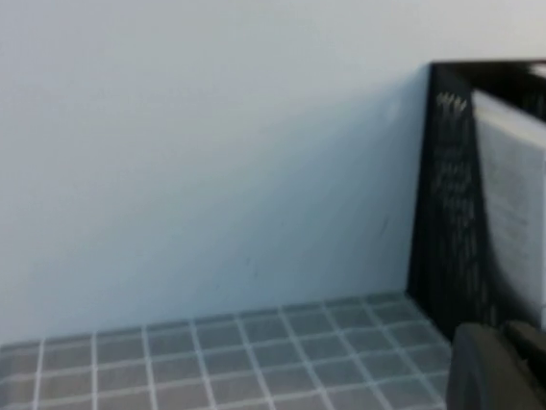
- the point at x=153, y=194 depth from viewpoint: 57.1 cm
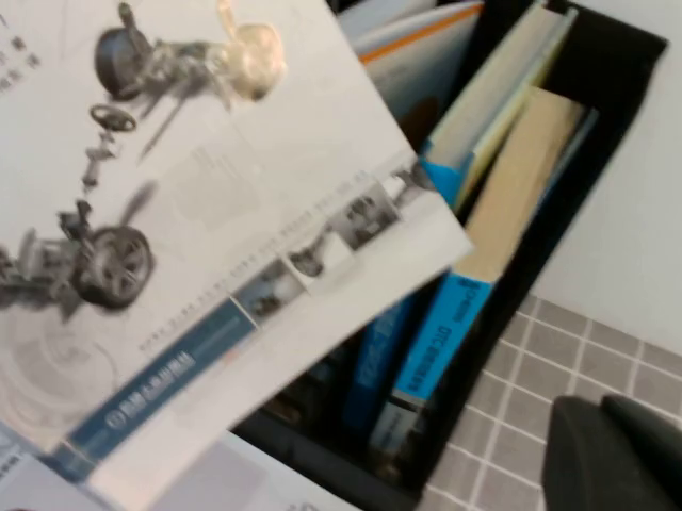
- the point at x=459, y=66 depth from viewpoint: 43.3 cm
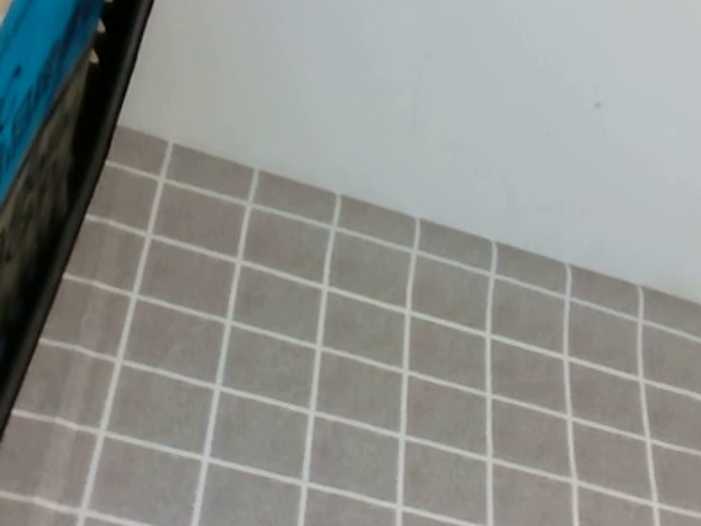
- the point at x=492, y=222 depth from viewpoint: 63.0 cm
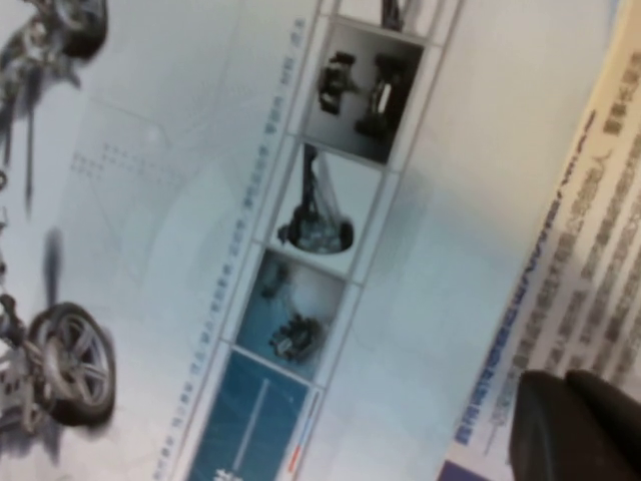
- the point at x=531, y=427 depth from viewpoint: 10.6 cm
